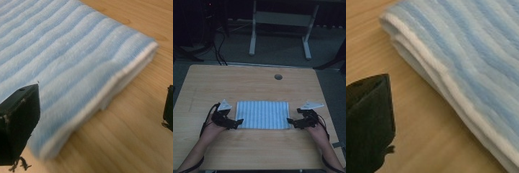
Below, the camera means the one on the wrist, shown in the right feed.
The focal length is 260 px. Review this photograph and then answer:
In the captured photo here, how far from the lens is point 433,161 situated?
0.13 meters

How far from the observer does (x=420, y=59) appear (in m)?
0.15

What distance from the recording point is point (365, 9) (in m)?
0.19

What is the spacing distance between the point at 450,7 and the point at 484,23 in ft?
0.08

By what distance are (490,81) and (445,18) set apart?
0.05 metres

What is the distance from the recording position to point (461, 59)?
0.15 m

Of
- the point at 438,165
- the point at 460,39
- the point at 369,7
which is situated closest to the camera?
the point at 438,165

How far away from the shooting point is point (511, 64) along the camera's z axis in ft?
0.48

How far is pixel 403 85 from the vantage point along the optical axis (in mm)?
156

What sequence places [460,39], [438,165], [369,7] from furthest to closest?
[369,7] → [460,39] → [438,165]

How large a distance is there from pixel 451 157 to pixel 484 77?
45mm

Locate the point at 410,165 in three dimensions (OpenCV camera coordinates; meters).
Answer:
(-0.010, 0.038, 0.133)

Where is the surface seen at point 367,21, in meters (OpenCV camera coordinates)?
(-0.041, -0.043, 0.183)

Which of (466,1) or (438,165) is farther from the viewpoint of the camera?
(466,1)

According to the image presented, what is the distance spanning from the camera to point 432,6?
0.541ft

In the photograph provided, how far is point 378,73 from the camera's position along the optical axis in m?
0.16

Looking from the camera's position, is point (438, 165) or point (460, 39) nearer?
point (438, 165)

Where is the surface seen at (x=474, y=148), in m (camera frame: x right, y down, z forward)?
(0.022, 0.032, 0.134)

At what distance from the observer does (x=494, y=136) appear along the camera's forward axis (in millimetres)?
125

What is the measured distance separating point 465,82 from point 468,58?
17 mm

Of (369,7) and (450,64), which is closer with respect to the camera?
(450,64)
